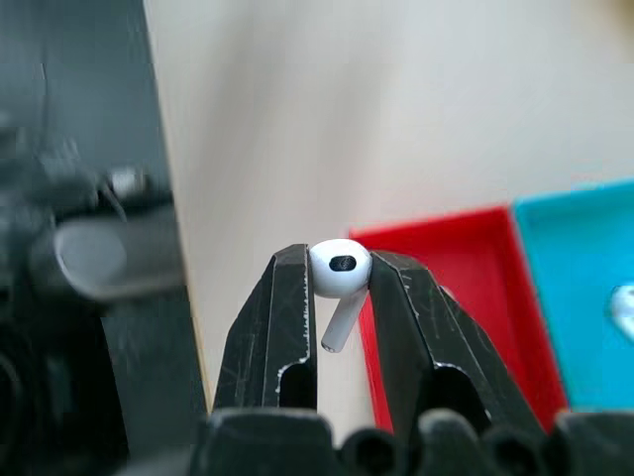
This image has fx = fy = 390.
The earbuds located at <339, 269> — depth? 96 mm.
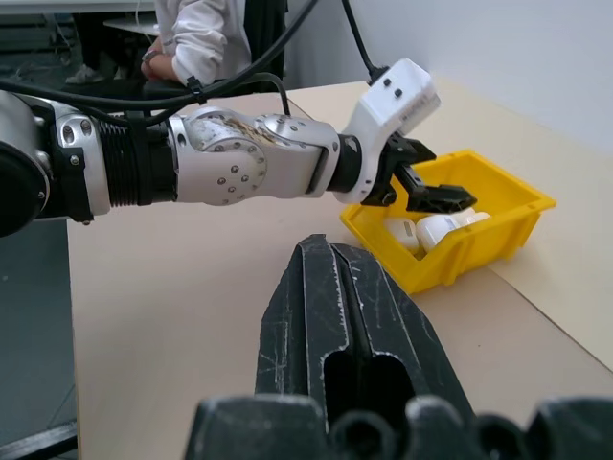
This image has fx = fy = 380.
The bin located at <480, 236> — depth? 345 mm.
